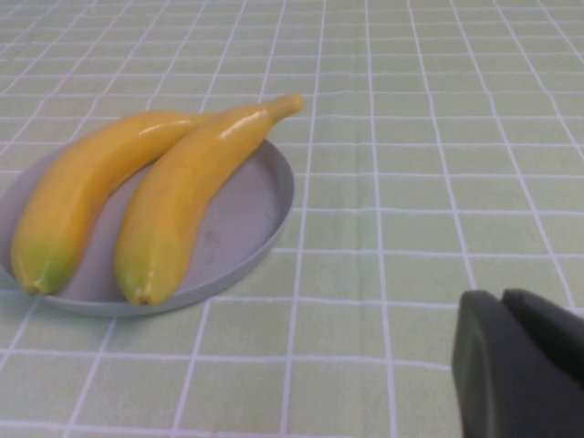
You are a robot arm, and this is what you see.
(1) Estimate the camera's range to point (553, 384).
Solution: 3.1 inches.
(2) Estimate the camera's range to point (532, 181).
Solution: 15.7 inches.
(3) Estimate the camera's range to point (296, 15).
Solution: 27.5 inches.
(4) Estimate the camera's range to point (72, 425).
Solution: 10.3 inches.
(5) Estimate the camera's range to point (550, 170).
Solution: 16.1 inches.
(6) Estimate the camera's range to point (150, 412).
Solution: 10.4 inches.
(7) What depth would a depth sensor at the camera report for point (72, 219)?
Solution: 12.8 inches.
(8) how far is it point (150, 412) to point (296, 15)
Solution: 22.3 inches.
